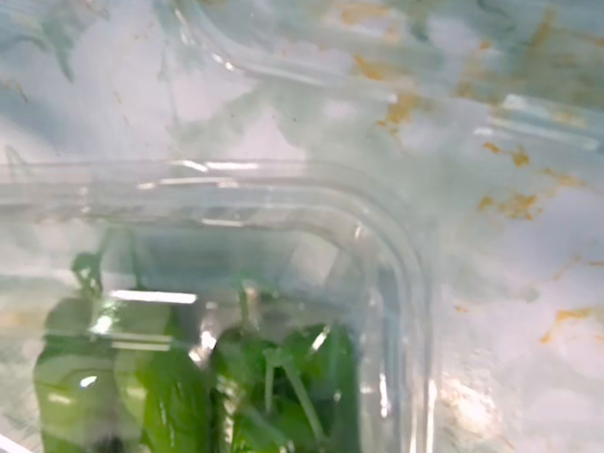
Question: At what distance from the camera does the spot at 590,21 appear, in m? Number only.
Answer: 0.105

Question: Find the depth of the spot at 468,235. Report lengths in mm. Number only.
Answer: 125

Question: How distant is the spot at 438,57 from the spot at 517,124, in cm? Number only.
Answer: 2.3

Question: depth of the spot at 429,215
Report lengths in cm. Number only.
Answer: 12.6

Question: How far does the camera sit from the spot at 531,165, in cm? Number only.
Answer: 11.6

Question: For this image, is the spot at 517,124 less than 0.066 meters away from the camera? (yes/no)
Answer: no

